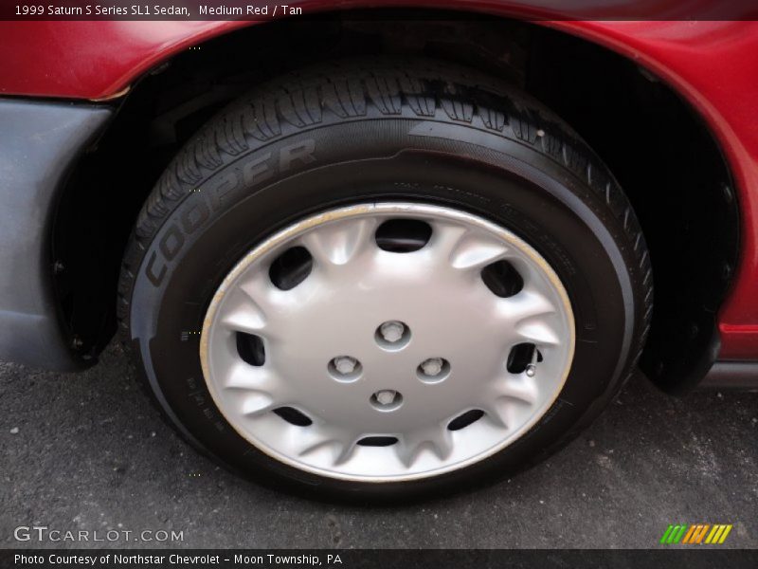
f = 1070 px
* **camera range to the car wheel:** 1100 mm
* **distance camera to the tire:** 1041 mm
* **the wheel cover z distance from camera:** 1154 mm
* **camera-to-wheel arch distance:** 1177 mm
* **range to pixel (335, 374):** 1165 mm
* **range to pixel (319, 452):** 1238 mm
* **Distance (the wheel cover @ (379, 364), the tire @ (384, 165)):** 231 mm
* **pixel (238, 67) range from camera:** 1150 mm
